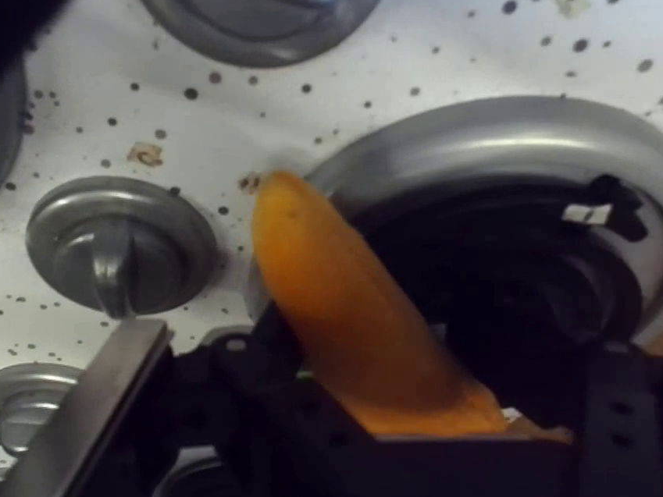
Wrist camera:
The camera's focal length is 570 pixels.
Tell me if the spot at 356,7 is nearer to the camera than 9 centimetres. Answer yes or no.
no

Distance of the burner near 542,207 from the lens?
It's 14.8 centimetres away.

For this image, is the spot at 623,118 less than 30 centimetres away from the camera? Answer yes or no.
yes

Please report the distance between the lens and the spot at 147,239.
I'd estimate 16.1 centimetres.

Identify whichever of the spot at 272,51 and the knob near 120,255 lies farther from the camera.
That's the knob near 120,255.

